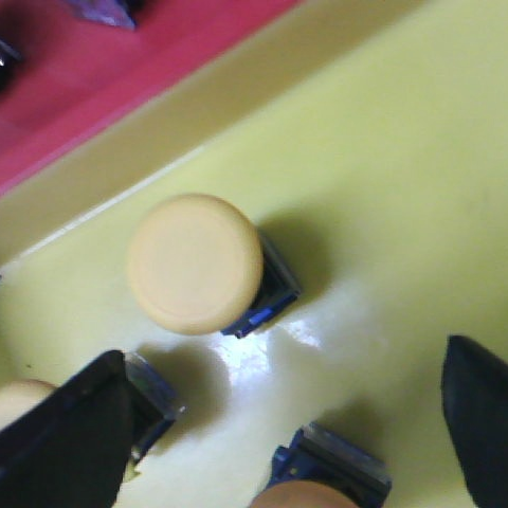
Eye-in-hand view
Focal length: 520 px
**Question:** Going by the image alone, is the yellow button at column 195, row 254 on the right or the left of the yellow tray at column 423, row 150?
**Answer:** Left

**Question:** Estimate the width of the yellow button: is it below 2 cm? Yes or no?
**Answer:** No

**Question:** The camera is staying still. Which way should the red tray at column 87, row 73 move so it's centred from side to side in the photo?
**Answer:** Right

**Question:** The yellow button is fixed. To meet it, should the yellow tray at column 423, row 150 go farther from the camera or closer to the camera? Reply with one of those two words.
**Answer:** Closer

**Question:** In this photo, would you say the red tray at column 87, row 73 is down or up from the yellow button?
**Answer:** Up

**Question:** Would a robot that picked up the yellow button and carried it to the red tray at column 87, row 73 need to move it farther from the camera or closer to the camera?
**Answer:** Farther

